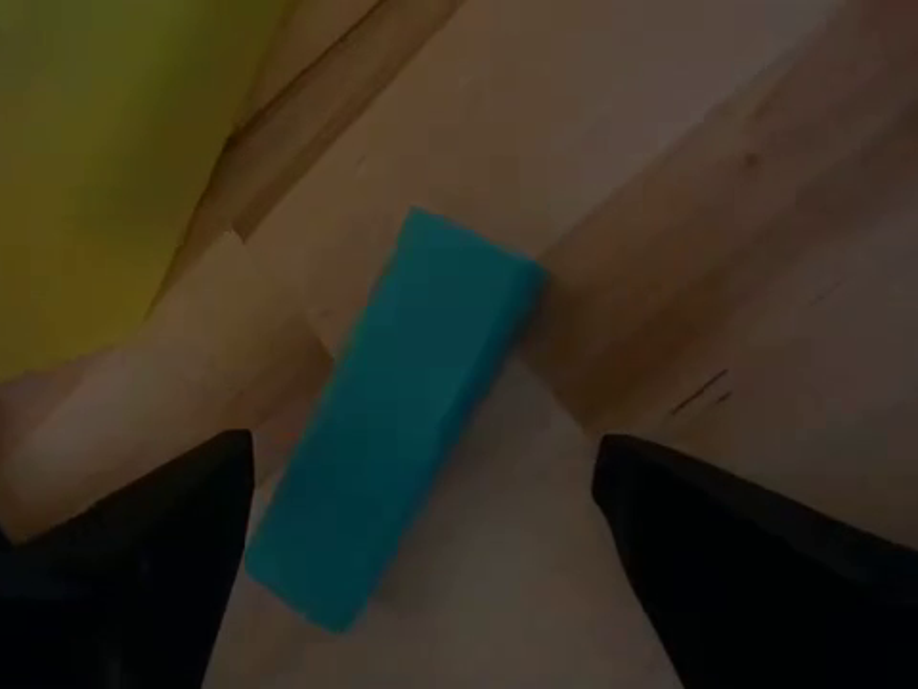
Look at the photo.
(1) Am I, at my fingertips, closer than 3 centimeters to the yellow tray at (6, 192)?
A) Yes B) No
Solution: B) No
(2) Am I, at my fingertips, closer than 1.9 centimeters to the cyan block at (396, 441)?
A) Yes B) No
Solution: A) Yes
